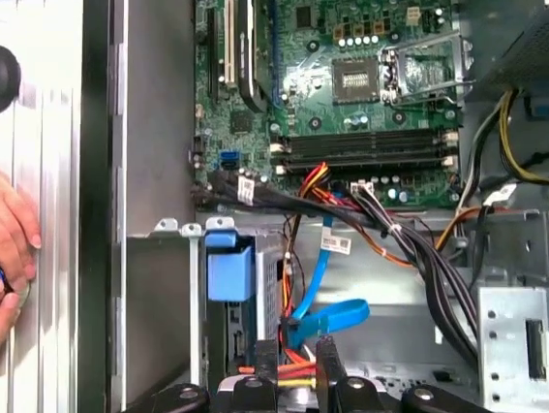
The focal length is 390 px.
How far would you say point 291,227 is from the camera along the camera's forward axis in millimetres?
309

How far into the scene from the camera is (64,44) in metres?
0.44

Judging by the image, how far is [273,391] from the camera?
4.30 inches

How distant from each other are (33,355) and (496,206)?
481 mm

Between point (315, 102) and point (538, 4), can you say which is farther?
point (315, 102)

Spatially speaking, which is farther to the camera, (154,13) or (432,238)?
(432,238)

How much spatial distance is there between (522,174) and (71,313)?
0.46 meters

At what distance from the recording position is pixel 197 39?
379 mm

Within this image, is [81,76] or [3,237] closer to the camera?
[81,76]

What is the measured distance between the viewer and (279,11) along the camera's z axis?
1.211 feet

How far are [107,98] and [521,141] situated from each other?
0.33m

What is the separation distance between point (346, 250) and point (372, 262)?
6.3 cm

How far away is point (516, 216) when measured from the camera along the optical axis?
0.21 m

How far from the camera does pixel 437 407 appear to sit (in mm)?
102

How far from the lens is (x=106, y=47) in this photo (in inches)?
8.91

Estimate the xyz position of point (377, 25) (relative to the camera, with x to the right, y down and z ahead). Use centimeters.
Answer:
(9.2, -16.2, 34.2)

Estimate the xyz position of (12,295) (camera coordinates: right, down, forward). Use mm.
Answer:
(-278, 94, 402)

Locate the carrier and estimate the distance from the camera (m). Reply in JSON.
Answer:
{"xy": [228, 265], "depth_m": 0.221}
